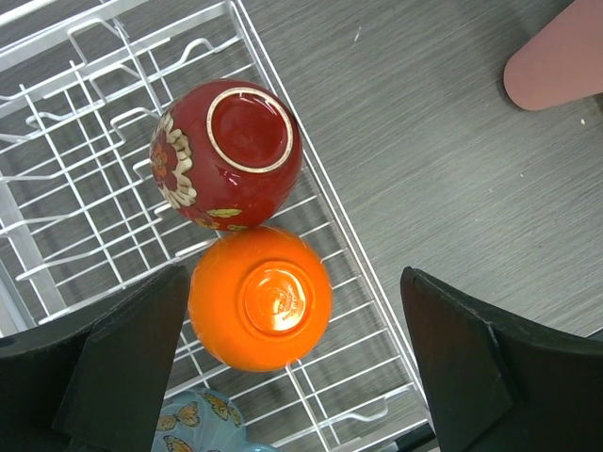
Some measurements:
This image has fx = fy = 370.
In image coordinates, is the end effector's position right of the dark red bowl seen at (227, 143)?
yes
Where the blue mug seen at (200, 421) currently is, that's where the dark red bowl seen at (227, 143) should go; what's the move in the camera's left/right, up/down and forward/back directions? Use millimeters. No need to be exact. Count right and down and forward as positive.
[-29, +197, +42]
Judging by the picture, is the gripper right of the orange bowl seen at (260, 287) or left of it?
right
